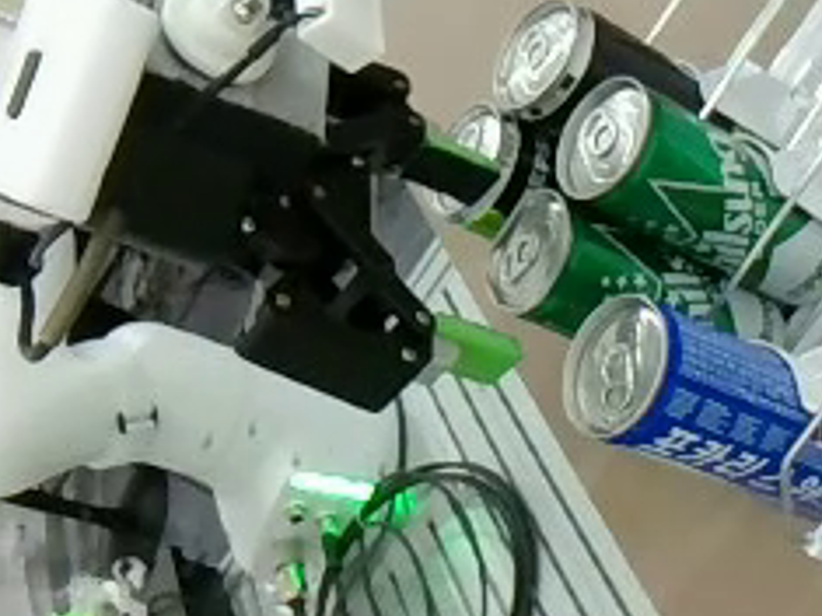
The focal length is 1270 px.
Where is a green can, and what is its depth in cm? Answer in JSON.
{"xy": [680, 183], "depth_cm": 48.3}
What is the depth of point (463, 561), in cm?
93.0
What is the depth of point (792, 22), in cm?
65.1
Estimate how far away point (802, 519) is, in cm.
48.7
